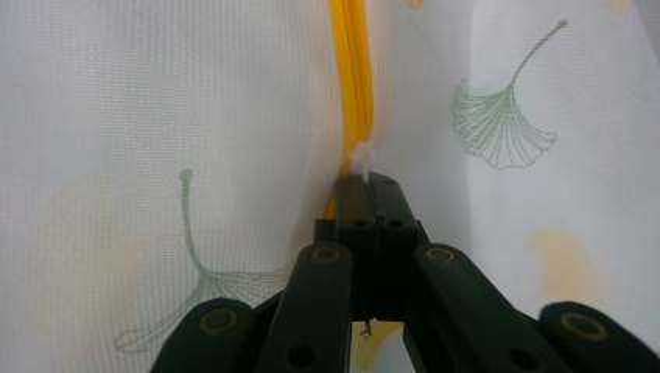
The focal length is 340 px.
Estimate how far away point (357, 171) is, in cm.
13.4
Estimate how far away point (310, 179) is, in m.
0.13
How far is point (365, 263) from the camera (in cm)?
8.4
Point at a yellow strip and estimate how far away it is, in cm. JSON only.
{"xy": [354, 100], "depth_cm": 12.1}
